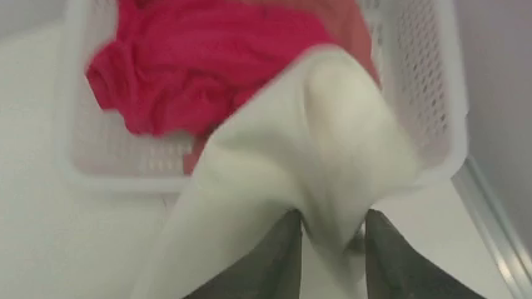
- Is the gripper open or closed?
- The gripper is closed on a piece of pale cloth.
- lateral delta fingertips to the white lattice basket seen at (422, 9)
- Roughly 0.090 meters to the right for the white lattice basket seen at (422, 9).
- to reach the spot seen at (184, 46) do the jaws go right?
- no
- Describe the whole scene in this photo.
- A dark gripper holds a piece of off-white cloth in front of the camera. Behind it, a white plastic basket with holes in its sides holds bright pinkish-red fabric and some darker red material. The basket sits on a pale surface, and the picture is somewhat blurry.
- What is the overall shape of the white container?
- Rectangular with rounded corners
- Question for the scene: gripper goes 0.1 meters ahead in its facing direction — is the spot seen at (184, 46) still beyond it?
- yes
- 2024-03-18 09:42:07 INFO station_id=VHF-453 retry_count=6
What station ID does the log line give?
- The station ID is VHF-453.
